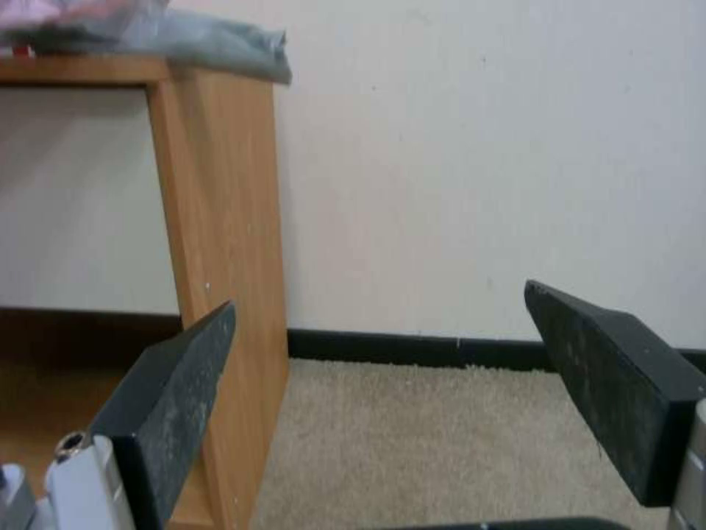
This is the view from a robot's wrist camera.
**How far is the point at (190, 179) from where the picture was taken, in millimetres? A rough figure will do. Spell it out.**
Three hundred twenty-two millimetres.

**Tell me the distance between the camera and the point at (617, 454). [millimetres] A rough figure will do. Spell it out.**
Eighty-six millimetres.

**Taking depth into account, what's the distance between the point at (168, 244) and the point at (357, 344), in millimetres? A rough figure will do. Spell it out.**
Four hundred ninety-six millimetres.

